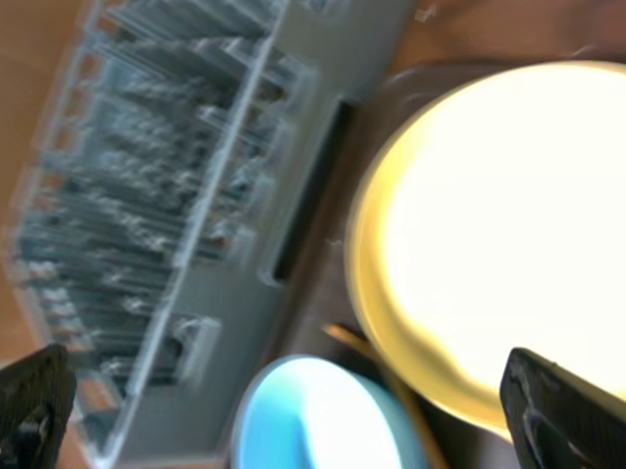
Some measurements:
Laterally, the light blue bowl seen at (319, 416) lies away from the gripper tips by 2.4 centimetres to the right.
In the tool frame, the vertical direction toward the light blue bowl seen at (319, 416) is down.
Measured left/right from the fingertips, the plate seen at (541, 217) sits 13.4 centimetres to the right.
